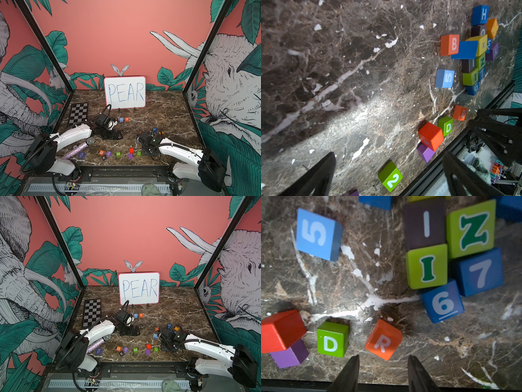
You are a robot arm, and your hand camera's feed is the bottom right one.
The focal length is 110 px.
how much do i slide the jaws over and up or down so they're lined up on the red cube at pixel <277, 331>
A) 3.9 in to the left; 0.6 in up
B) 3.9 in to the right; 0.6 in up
A)
